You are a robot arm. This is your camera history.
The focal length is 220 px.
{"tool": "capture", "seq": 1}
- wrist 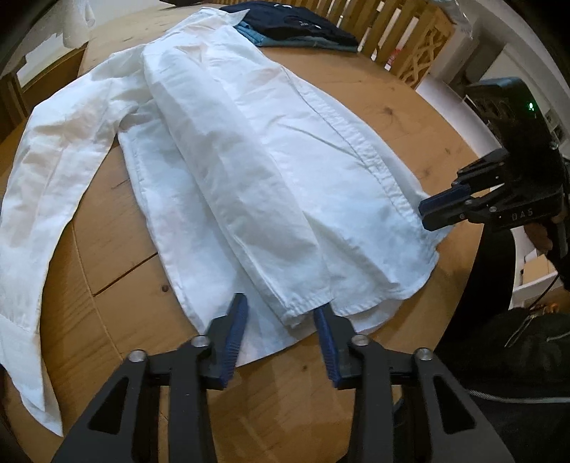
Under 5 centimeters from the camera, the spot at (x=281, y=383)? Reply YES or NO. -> NO
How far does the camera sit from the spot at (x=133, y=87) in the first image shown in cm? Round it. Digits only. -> 15
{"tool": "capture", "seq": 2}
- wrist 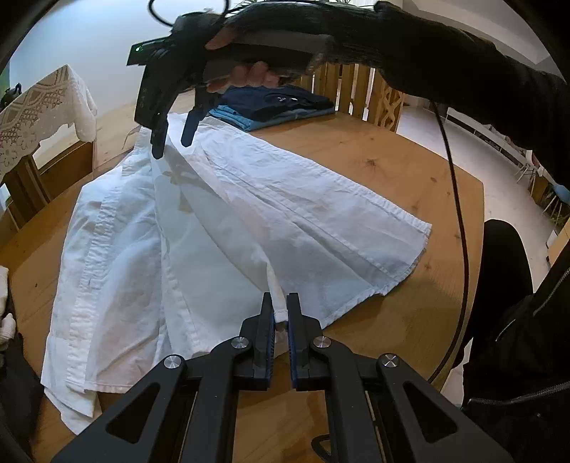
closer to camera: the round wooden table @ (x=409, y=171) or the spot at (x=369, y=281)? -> spot at (x=369, y=281)
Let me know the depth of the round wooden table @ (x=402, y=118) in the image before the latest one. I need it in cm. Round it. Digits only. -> 28
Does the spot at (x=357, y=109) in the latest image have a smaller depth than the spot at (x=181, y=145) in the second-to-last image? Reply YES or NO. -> NO
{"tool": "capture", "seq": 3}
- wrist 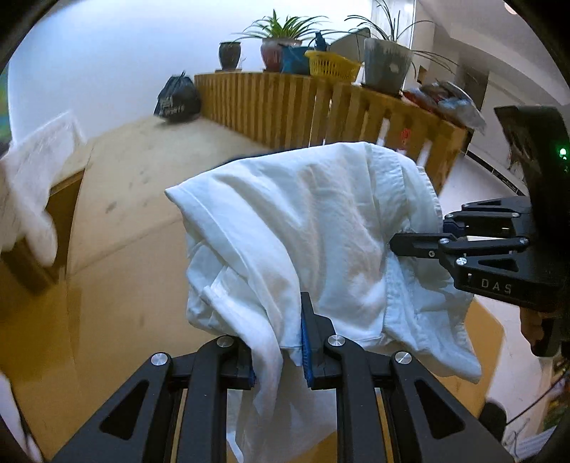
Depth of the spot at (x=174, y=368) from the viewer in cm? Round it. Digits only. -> 6
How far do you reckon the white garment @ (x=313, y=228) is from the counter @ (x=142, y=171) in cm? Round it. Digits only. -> 71
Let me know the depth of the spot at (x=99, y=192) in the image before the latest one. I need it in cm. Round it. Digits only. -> 25
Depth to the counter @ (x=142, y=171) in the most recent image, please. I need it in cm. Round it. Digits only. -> 59
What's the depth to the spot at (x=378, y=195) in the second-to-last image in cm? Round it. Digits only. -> 29
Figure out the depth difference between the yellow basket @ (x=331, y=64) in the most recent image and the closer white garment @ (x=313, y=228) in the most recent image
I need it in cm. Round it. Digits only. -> 33
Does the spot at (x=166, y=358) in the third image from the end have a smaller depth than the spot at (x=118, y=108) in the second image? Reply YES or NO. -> YES
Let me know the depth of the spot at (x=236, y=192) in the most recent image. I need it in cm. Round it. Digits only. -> 11
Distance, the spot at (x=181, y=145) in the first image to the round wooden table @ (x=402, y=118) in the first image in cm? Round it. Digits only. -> 33
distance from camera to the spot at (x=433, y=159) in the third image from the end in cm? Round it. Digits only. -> 25
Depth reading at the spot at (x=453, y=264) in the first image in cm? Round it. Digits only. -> 18
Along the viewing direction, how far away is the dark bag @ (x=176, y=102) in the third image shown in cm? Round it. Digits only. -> 91
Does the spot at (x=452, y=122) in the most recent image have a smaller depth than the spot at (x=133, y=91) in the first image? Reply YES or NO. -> NO
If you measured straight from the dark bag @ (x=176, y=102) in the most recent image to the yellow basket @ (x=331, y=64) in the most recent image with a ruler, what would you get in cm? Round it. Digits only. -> 89
